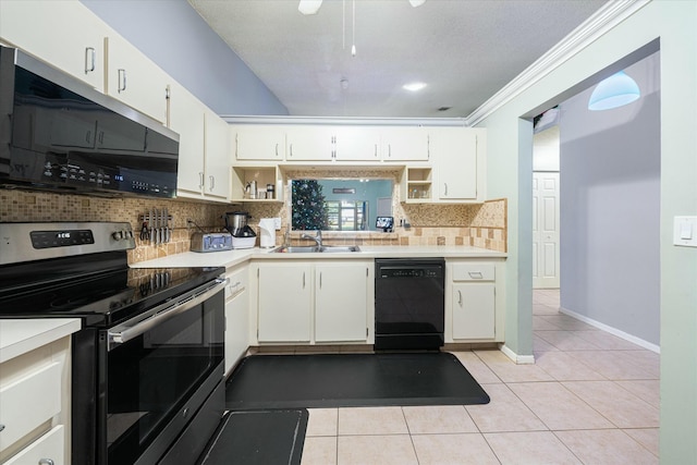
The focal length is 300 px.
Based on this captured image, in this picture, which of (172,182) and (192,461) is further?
(172,182)

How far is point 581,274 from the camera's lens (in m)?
3.60

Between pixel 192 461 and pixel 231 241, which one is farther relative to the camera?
pixel 231 241

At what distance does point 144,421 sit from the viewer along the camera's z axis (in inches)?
41.4

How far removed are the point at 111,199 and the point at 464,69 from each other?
132 inches

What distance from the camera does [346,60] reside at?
292 cm

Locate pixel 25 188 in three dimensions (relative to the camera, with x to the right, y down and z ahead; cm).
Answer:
(-130, -18, 121)

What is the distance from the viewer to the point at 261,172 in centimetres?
312

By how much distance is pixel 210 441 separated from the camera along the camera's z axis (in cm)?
159

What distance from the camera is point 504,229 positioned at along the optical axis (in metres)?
2.66

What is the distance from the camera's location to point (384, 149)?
9.48 feet

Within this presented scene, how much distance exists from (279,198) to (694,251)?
2727 mm

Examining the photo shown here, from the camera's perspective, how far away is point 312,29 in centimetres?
250

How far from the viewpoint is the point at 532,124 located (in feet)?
8.23

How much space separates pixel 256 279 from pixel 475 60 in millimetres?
2987

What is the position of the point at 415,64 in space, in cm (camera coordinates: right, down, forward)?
(68, -170, 305)

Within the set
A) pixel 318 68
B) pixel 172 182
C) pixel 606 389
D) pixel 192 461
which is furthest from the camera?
pixel 318 68

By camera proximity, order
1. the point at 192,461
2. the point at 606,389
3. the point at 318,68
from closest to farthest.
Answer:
1. the point at 192,461
2. the point at 606,389
3. the point at 318,68

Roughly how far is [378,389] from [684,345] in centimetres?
157

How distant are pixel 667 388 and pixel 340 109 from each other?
4022 mm

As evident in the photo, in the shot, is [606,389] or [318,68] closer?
[606,389]

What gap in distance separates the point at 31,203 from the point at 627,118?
458 centimetres

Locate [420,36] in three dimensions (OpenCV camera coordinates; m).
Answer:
(0.63, -1.71, 2.61)
